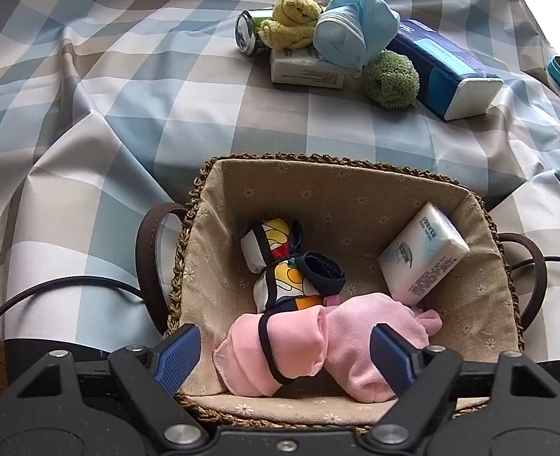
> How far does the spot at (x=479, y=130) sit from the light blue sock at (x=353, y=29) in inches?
7.4 inches
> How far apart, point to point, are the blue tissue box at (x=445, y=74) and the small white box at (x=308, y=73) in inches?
5.7 inches
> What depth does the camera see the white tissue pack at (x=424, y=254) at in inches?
10.2 inches
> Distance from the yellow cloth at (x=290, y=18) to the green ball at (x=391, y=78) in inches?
4.7 inches
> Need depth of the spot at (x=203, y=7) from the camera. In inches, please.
19.1 inches
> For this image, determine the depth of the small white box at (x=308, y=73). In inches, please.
13.0 inches
